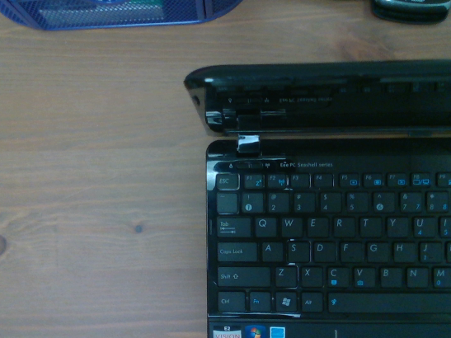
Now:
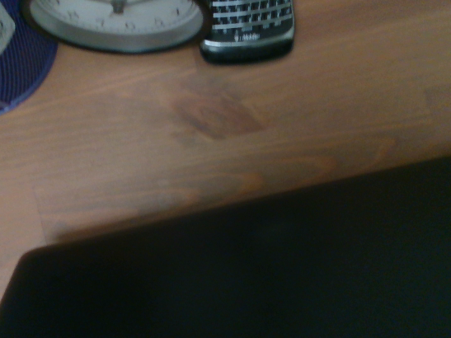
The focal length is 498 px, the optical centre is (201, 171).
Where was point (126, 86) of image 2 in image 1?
[303, 21]
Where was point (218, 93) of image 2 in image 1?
[377, 42]
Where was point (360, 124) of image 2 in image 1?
out of view
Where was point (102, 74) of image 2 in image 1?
[286, 8]
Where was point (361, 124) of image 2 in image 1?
out of view
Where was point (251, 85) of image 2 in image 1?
[405, 40]
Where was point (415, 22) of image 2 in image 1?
out of view
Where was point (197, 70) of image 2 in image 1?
[363, 20]
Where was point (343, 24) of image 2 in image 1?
out of view
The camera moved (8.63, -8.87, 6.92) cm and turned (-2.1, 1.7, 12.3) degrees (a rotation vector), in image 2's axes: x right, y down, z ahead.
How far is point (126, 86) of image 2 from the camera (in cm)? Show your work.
Match in image 1: (303, 21)
Lens distortion: small
Corrected for the turn = (303, 21) rotated by (2.1, -1.7, -12.3) degrees = (253, -15)
Disparity in x = 253 - 126 = 127 px
Pixels from centre = 253 - 201 = 52 px
Depth = (focal length * move right - pixels from centre * move ahead) / disparity = (498 * 8.63 - 52 * 6.92) / 127 = (4297.74 - 359.84) / 127 = 3937.9 / 127 = 31.0 cm
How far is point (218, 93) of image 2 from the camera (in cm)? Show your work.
Match in image 1: (377, 42)
Lens distortion: small
Corrected for the turn = (377, 42) rotated by (2.1, -1.7, -12.3) degrees = (329, -9)
Disparity in x = 329 - 218 = 111 px
Pixels from centre = 329 - 201 = 128 px
Depth = (focal length * move right - pixels from centre * move ahead) / disparity = (498 * 8.63 - 128 * 6.92) / 111 = (4297.74 - 885.76) / 111 = 3411.98 / 111 = 30.7 cm
